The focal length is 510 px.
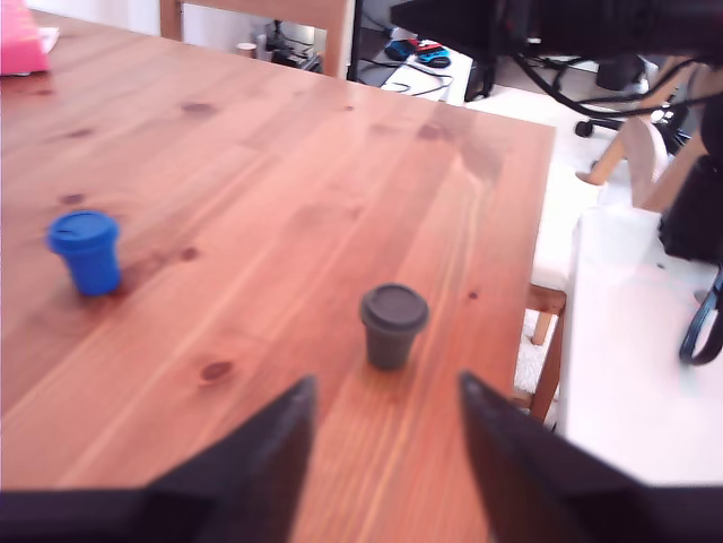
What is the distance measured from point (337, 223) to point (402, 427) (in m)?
0.177

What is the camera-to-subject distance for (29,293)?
299 mm

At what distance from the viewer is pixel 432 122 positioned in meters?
0.536

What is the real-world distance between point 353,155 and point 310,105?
11.0 centimetres

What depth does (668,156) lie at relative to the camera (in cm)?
74.1

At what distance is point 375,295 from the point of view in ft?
0.866

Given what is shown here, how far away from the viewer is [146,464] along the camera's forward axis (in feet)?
0.747

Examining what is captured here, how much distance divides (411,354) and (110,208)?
9.54 inches

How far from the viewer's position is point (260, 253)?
34.7 cm

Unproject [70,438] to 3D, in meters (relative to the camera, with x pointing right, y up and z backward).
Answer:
(-0.134, -0.074, -0.234)

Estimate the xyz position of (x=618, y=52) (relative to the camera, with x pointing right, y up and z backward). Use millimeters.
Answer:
(150, 132, -303)

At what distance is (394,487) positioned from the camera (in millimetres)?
230

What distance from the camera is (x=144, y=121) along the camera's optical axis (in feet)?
1.552

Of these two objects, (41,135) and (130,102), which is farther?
(130,102)

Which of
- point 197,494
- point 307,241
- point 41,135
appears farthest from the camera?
point 41,135

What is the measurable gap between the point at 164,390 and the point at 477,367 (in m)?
0.167

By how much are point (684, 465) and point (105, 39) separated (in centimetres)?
71.4

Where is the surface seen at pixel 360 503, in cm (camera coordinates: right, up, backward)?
(-0.2, -9.9, -22.3)

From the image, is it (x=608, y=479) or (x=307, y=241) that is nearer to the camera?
(x=608, y=479)

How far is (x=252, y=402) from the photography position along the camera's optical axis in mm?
257

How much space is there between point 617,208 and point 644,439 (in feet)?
0.737

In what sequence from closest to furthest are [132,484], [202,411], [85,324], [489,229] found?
[132,484], [202,411], [85,324], [489,229]

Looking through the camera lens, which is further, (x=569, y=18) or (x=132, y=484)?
(x=569, y=18)
